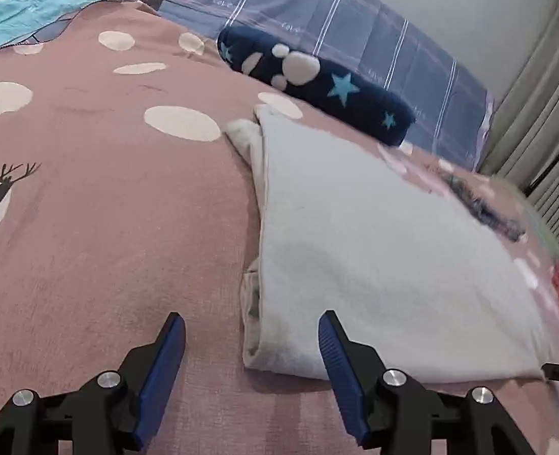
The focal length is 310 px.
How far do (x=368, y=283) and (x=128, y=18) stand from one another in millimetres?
668

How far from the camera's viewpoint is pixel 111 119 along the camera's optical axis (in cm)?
21.5

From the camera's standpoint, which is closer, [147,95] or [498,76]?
[147,95]

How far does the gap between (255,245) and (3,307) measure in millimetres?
136

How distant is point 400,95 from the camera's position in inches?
43.85

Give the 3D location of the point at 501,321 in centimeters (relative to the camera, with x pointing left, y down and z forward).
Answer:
(-22.2, 8.8, 24.2)

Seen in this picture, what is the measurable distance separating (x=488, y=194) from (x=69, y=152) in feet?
3.654

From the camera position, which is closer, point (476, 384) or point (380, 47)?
point (476, 384)

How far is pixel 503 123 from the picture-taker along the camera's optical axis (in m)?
1.432

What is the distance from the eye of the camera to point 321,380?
135 millimetres

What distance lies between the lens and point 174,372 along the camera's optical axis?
0.303 ft

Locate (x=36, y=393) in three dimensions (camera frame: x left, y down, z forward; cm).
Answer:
(6.3, 4.4, 5.5)

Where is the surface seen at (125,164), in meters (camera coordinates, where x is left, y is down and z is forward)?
(0.097, -0.041, 0.180)

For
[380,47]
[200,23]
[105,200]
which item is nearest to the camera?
[105,200]

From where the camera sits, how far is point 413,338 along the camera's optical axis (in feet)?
0.578

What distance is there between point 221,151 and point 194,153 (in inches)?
1.02

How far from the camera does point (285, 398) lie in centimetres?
12.1

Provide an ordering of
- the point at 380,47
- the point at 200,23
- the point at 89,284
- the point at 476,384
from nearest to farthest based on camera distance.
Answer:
the point at 89,284 < the point at 476,384 < the point at 200,23 < the point at 380,47

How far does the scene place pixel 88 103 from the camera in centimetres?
22.6

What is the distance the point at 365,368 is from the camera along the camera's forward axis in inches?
3.36

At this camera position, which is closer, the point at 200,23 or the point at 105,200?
the point at 105,200

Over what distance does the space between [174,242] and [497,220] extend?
63.5 centimetres

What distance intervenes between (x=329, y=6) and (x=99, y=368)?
1272 millimetres
